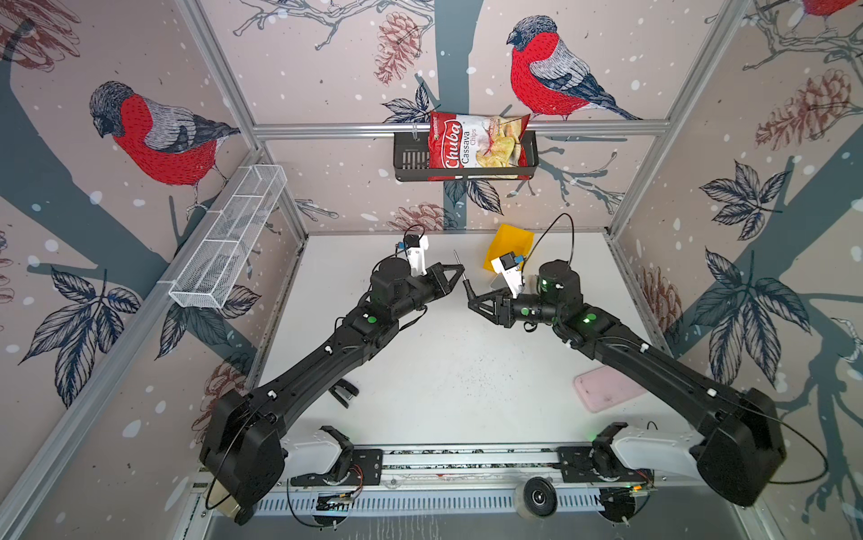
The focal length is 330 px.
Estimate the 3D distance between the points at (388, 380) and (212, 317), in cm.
46.8
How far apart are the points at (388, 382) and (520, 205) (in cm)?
75.7
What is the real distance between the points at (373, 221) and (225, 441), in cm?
88.8
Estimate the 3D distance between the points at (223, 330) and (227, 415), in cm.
52.7
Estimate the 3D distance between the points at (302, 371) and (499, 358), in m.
0.59
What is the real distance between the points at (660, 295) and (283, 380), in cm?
106.8
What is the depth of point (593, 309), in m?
0.61
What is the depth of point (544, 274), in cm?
59.9
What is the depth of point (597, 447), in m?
0.68
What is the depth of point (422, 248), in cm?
68.2
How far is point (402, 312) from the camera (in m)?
0.62
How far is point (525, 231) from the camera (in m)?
1.14
